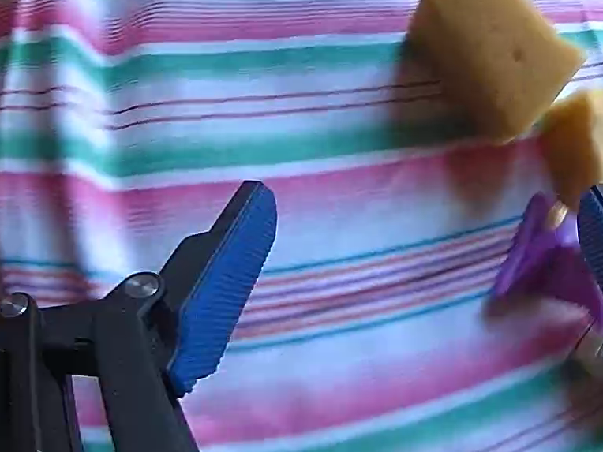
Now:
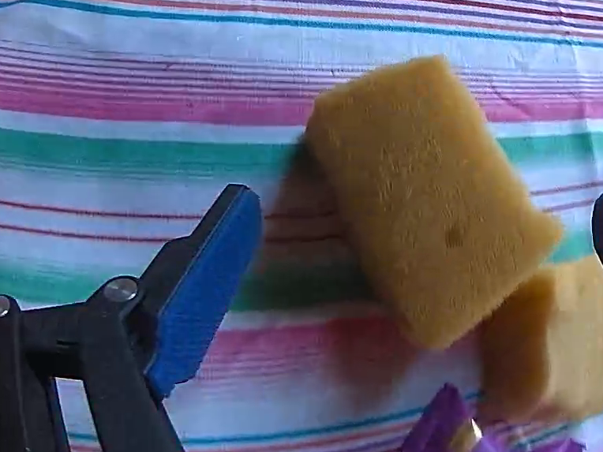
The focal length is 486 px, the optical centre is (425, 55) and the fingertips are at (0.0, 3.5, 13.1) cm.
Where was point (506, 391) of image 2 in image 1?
[575, 178]
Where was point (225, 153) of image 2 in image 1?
[357, 51]
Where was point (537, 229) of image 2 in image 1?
[571, 54]
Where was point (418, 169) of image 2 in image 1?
[489, 19]
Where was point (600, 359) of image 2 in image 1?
out of view
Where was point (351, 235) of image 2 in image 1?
[450, 85]
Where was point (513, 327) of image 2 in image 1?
[568, 133]
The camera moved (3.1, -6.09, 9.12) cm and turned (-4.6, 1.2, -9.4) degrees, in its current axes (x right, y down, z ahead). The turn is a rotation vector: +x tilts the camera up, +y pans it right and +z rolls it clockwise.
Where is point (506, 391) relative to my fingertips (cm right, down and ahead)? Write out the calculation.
In image 1: (575, 178)
Lens distortion: too large to triangulate
Estimated depth ≈ 14.1 cm
Right of the camera ≈ 2.9 cm
Down from the camera ≈ 12.0 cm
From the fingertips = (right, down, depth) - fingertips = (2.9, 12.0, 14.1) - (0.0, 3.5, 13.1) = (2.9, 8.5, 1.0) cm
Would closing now pinch that exact spot? no
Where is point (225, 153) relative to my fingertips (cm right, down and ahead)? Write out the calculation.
In image 1: (357, 51)
Lens distortion: noticeable, but triangulation still works here
Corrected for the turn = (357, 51) rotated by (4.6, -1.2, 9.4) degrees = (351, 0)
Parallax in y = 0 - 153 = -153 px
Pixels from centre = 0 - 55 = -55 px
Depth = (focal length * move down - pixels from centre * move ahead) / parallax = (486 * (-6.09) - (-55) * 9.12) / (-153) = (-2959.74 - (-501.6)) / (-153) = -2458.14 / (-153) = 16.1 cm
Right of the camera ≈ -7.1 cm
Down from the camera ≈ 3.5 cm
From the fingertips = (right, down, depth) - fingertips = (-7.1, 3.5, 16.1) - (0.0, 3.5, 13.1) = (-7.1, 0.0, 3.0) cm
Would closing now pinch that exact spot? no
